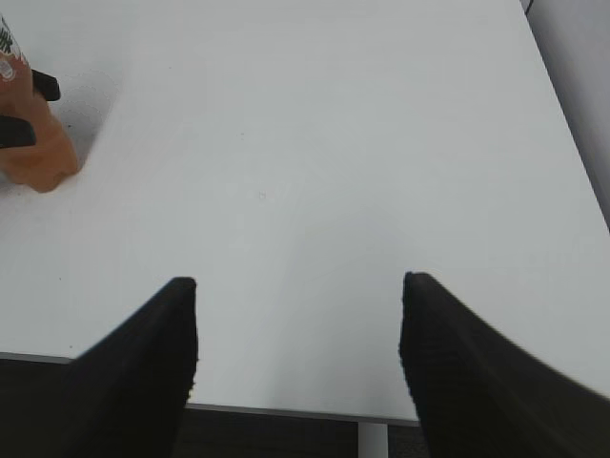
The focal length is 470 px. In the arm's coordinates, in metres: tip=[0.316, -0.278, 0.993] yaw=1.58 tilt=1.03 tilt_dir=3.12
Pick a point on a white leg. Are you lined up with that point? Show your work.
White leg: at (372, 434)
Going straight down, the gripper lands at: (284, 448)
Offset right in the picture: about 0.073 m
Offset up in the picture: about 0.020 m
Picture right, in the arm's axes = (cos(yaw), sin(yaw)) = (cos(1.58), sin(1.58)) = (-0.009, 1.000)
Picture up, in the arm's axes = (-sin(yaw), cos(yaw)) = (-1.000, -0.009)
Move = offset right * picture right + offset up * picture up = 0.073 * (-0.009, 1.000) + 0.020 * (-1.000, -0.009) = (-0.021, 0.073) m
Goal = tip + move = (0.316, -0.278) + (-0.021, 0.073) = (0.295, -0.205) m
Length of the move = sqrt((-0.021)^2 + 0.073^2) = 0.076 m
Lined up (within 0.02 m)? 0.076 >= 0.02, so no
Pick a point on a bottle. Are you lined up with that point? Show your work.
Bottle: at (39, 166)
Going straight down, the gripper lands at: (284, 448)
Offset right in the picture: about -0.207 m
Offset up in the picture: about 0.215 m
Picture right, in the arm's axes = (cos(yaw), sin(yaw)) = (cos(1.58), sin(1.58)) = (-0.009, 1.000)
Picture up, in the arm's axes = (-sin(yaw), cos(yaw)) = (-1.000, -0.009)
Move = offset right * picture right + offset up * picture up = -0.207 * (-0.009, 1.000) + 0.215 * (-1.000, -0.009) = (-0.213, -0.209) m
Goal = tip + move = (0.316, -0.278) + (-0.213, -0.209) = (0.103, -0.487) m
Length of the move = sqrt((-0.213)^2 + (-0.209)^2) = 0.298 m
Lined up (within 0.02 m)? 0.298 >= 0.02, so no
